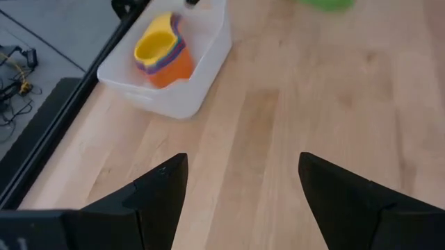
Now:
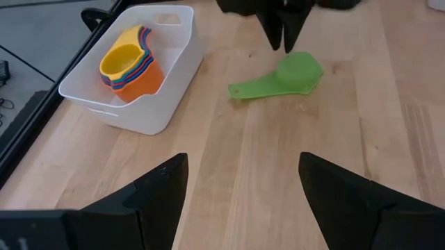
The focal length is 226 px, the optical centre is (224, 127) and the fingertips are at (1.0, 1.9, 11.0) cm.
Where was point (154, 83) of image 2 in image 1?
[186, 69]
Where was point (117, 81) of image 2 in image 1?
[151, 66]
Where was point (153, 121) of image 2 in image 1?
[184, 105]
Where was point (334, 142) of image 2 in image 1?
[367, 133]
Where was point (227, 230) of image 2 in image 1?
[258, 212]
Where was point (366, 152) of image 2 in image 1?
[402, 145]
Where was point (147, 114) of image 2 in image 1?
[180, 99]
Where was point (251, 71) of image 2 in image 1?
[282, 58]
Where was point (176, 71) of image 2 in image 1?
[207, 58]
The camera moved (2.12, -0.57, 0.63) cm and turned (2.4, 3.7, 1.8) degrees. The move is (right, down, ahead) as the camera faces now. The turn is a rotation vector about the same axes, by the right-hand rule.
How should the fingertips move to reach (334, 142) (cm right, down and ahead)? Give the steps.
Same point in image 1: (367, 133)
Lens distortion: small, but there's too little parallax to triangulate reliably
Estimated depth ≈ 26.4 cm
Right of the camera = (x − centre x) × depth ÷ focal length = (334 − 224) × 26.4 ÷ 226 = 12.8 cm
Down from the camera = (y − centre y) × depth ÷ focal length = (142 − 127) × 26.4 ÷ 226 = 1.8 cm
Offset = (right, down, depth) − fingertips = (12.8, 1.8, 26.4) − (1.0, 1.9, 11.0) = (11.8, -0.1, 15.4) cm
Between the fingers? no
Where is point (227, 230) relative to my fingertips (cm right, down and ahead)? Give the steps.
Same point in image 1: (258, 212)
Lens distortion: small
Without the rotation = (258, 212) rotated by (-2.4, -3.7, -1.8) degrees = (246, 221)
Parallax in x = 246 − 227 = 19 px
Pixels from centre = 246 − 224 = 22 px
Depth = (focal length × move right − pixels from centre × move ahead) ÷ parallax = (226 × 2.12 − 22 × 0.63) ÷ 19 = (479.12 − 13.86) ÷ 19 = 465.26 ÷ 19 = 24.5 cm
Right of the camera ≈ 0.4 cm
Down from the camera ≈ 11.3 cm
Offset = (right, down, depth) − fingertips = (0.4, 11.3, 24.5) − (1.0, 1.9, 11.0) = (-0.6, 9.4, 13.5) cm
Between the fingers? no
